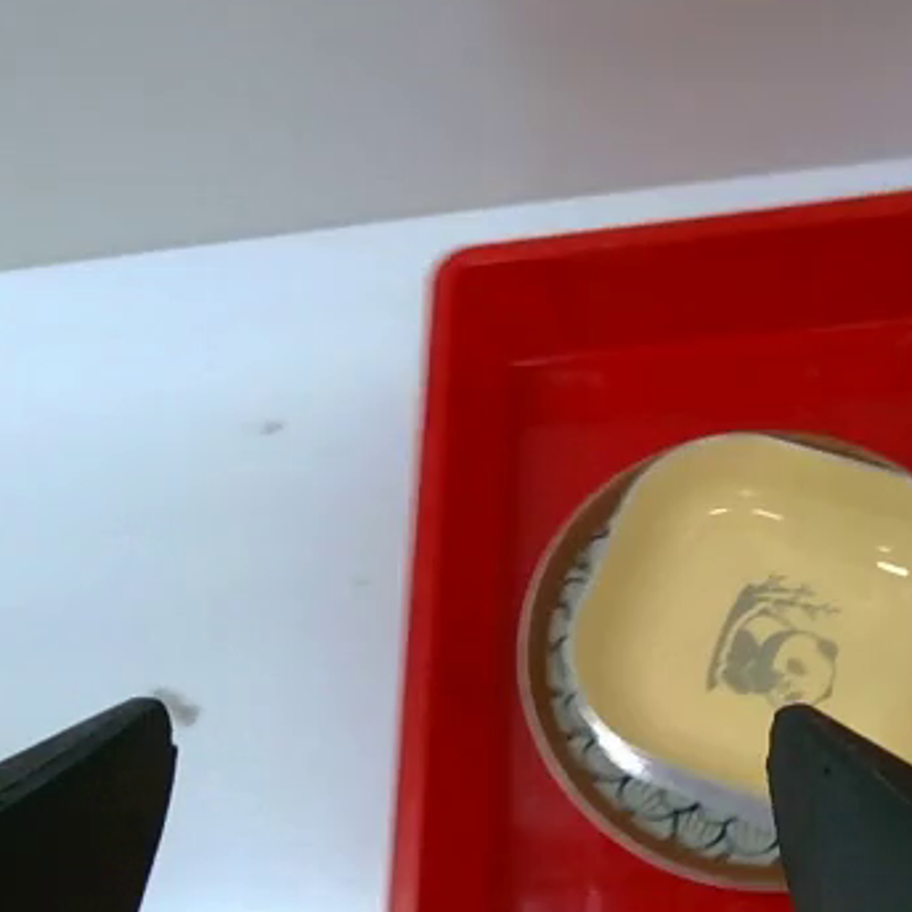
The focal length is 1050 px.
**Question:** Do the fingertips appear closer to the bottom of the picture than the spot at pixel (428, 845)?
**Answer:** No

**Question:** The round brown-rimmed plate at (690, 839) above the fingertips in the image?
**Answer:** No

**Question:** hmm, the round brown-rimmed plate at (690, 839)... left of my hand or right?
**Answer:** Right

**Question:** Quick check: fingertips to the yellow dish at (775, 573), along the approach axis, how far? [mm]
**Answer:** 205 mm

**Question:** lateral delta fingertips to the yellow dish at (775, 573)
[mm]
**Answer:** Right 116 mm

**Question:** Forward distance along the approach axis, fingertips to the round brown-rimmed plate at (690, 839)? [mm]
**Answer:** 112 mm

